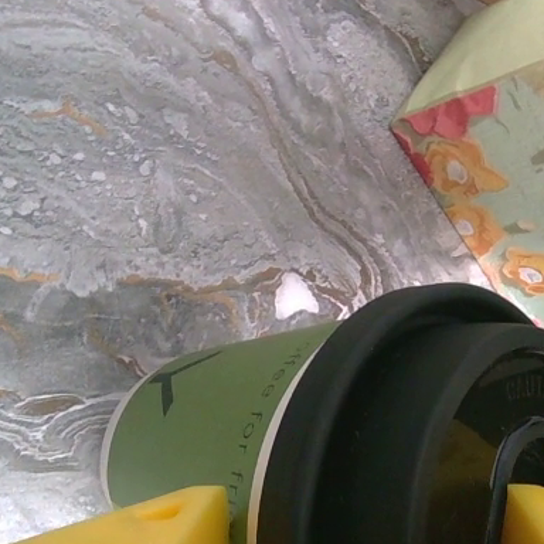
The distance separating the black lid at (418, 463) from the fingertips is 0.021 metres.
